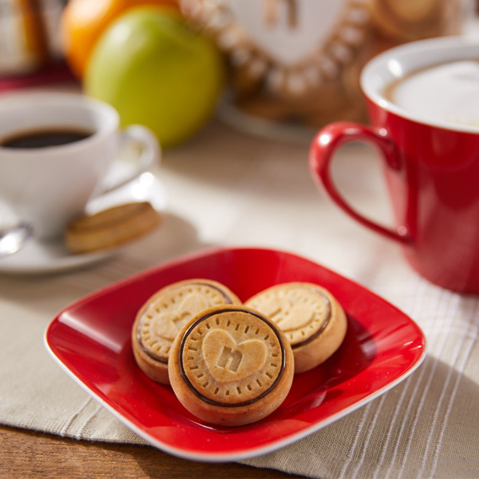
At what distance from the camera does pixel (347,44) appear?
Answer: Approximately 49.2 cm
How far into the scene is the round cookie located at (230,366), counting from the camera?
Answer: Approximately 30.4 cm
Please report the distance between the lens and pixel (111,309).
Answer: Approximately 35.5 cm
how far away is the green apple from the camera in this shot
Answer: Approximately 51.5 cm
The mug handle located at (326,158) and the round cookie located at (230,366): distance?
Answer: Approximately 12.0 cm
